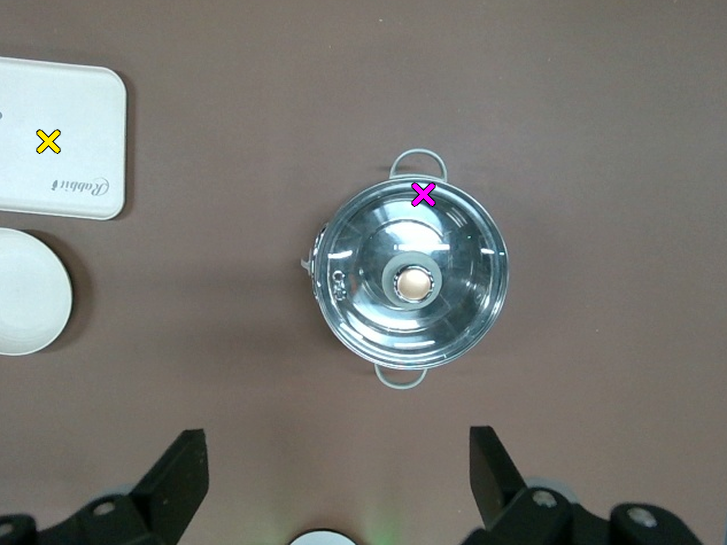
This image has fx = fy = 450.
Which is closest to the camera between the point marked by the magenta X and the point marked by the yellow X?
The point marked by the magenta X
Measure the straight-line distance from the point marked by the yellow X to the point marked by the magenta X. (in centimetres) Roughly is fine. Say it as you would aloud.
Fifty-six centimetres
